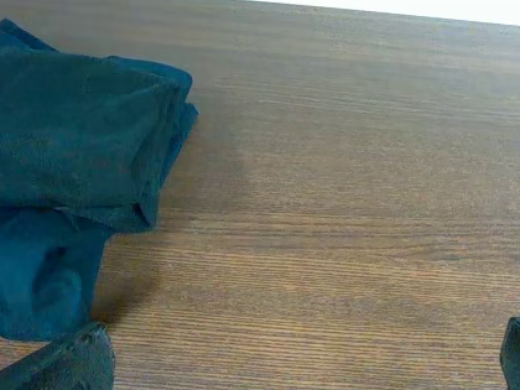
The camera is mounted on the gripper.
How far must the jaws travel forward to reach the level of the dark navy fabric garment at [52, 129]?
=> Roughly 14.9 cm.
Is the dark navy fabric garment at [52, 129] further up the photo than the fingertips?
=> Yes.
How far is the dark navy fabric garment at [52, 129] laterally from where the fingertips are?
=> 14.6 cm left, roughly.
